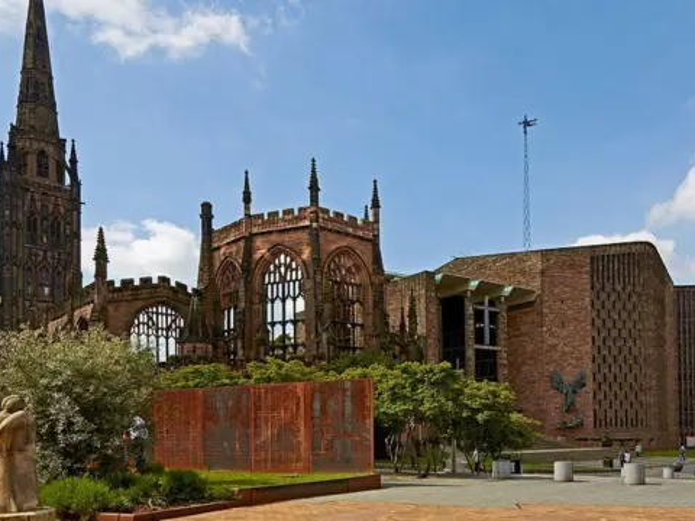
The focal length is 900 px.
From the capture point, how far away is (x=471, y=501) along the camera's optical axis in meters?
21.1

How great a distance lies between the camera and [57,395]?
2056 centimetres

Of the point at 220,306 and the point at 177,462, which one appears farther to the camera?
the point at 220,306

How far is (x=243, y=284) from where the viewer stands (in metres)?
56.3

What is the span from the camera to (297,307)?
183 feet

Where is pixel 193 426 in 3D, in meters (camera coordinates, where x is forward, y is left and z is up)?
(26.77, 4.55, -4.90)

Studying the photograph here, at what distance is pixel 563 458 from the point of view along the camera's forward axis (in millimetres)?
49659

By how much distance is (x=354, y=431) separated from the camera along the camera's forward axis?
81.4 ft

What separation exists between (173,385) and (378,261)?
2321cm

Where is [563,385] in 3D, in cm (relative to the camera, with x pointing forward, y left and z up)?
(6851, -1654, -957)

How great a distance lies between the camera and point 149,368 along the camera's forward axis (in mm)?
24310

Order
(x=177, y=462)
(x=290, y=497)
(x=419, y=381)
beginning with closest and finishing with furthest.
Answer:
(x=290, y=497), (x=177, y=462), (x=419, y=381)

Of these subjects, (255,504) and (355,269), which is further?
(355,269)

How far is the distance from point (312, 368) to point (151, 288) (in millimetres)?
15954

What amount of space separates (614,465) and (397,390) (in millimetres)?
18827

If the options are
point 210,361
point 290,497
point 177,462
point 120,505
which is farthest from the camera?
point 210,361

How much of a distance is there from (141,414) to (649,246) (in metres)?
56.7

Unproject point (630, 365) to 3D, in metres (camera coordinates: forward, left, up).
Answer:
(69.80, -22.07, -8.19)

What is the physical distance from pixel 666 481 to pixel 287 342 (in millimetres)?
30560

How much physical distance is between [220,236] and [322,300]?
1071cm

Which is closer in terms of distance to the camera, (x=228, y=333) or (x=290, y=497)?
(x=290, y=497)

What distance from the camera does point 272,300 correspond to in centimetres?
5662

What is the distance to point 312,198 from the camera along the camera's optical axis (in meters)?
56.4
